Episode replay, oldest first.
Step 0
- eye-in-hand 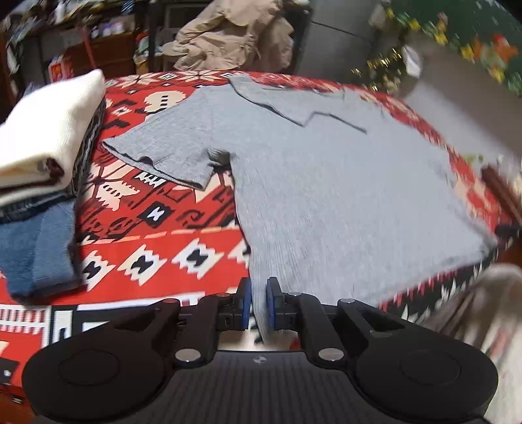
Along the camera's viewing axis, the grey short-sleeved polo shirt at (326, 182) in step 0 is 260 mm out.
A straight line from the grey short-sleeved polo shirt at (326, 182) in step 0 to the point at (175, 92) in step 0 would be 309 mm long.
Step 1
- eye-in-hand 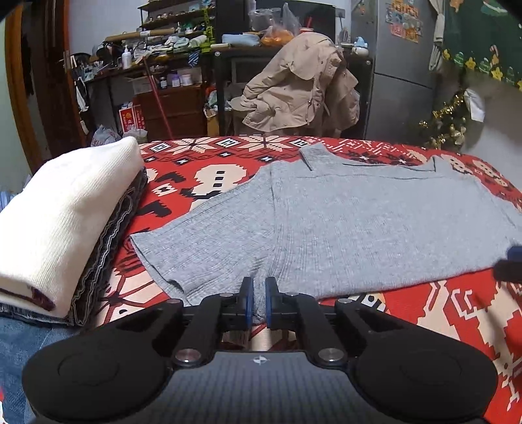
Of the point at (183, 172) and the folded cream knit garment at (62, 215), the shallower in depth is the folded cream knit garment at (62, 215).
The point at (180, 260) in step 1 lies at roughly 196 mm from the camera.
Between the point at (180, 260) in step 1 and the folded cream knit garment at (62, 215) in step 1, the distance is 106 mm.
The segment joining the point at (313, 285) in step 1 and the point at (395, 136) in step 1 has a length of 1700 mm.
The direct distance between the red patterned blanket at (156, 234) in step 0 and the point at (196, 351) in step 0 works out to 144 mm.
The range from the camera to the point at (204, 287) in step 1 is 175 mm.
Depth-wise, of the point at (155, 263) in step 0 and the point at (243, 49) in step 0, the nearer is the point at (155, 263) in step 0.
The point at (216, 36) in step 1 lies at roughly 1193 mm from the camera.
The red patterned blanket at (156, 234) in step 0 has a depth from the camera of 187 mm.
